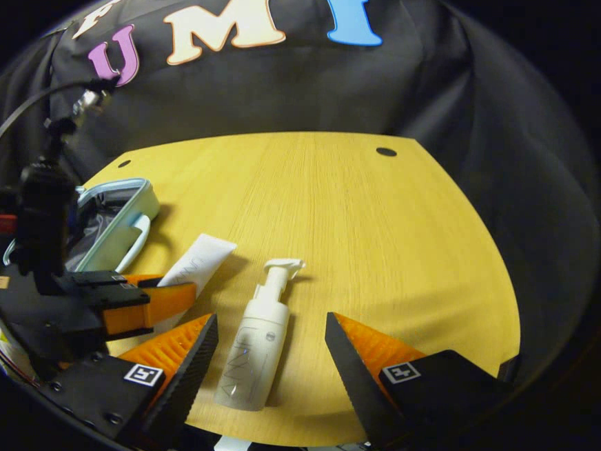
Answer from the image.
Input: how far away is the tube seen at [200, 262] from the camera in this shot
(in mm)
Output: 224 millimeters
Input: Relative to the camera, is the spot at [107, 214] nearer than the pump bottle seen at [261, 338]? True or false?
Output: False
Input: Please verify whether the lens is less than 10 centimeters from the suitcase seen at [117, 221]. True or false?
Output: False
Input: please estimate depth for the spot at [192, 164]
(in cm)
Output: 49.8 centimeters
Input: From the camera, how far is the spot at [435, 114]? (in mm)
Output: 522 millimeters
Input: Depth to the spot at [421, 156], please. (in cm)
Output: 51.7 centimeters
